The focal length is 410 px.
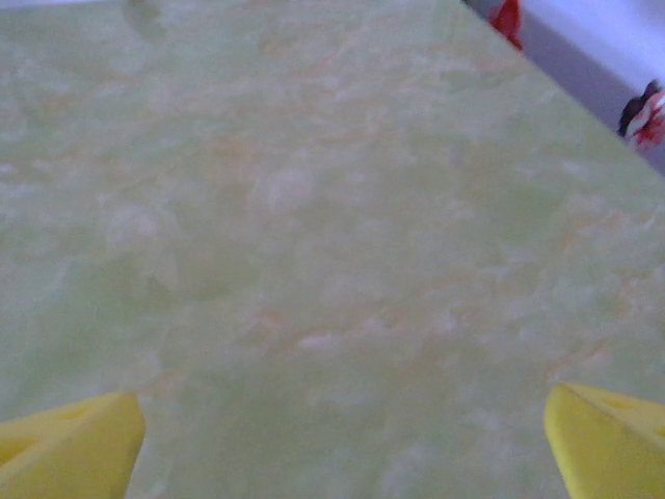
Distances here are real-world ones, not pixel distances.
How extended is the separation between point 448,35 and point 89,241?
0.972 feet

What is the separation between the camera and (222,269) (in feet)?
0.596

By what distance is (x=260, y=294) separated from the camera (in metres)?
0.174

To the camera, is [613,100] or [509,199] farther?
[613,100]

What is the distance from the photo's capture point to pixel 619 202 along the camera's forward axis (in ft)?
0.695

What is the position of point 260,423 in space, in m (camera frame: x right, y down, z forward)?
(-0.027, 0.061, 0.143)

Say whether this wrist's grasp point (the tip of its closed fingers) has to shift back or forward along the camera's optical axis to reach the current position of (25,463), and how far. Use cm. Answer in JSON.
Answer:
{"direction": "back", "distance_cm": 3.0}

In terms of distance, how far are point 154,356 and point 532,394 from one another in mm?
145

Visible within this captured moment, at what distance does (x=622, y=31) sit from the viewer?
28.9 centimetres

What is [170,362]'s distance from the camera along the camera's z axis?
0.155m

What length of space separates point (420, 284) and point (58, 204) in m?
0.185

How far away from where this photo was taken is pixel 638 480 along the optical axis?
67mm

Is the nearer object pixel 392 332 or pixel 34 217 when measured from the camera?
pixel 392 332

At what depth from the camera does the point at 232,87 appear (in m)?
0.270

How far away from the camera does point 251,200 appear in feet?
0.683

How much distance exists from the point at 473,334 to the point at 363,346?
46mm

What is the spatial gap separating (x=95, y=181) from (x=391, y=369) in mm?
181

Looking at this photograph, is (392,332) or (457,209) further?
(457,209)

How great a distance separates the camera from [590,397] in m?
0.080

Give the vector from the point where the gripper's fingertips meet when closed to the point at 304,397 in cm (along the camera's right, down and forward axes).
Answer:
(-1.3, 1.8, 5.5)

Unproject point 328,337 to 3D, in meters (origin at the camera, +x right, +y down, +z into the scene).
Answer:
(-0.003, 0.035, 0.163)

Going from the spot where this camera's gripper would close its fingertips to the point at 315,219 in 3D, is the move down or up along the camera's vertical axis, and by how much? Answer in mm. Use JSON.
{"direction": "up", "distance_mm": 51}

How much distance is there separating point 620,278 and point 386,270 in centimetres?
10.7

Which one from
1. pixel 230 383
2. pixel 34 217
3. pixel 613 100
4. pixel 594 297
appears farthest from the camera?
pixel 613 100

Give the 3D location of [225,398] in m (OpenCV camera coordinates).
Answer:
(-0.040, 0.054, 0.147)

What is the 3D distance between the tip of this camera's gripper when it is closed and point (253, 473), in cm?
6.2

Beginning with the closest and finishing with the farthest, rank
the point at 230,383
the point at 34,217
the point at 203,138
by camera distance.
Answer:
1. the point at 230,383
2. the point at 34,217
3. the point at 203,138
